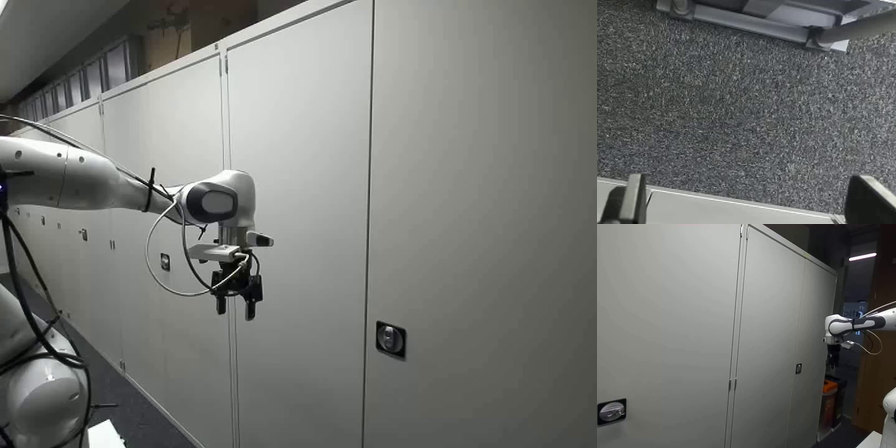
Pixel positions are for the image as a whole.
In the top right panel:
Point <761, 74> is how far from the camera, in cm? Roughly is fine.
127 cm.
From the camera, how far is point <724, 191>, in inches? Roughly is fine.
51 in.
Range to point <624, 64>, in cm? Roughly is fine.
121 cm.
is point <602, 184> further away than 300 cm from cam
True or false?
False.
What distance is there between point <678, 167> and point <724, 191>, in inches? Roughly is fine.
7 in.
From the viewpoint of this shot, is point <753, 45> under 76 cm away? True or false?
False.
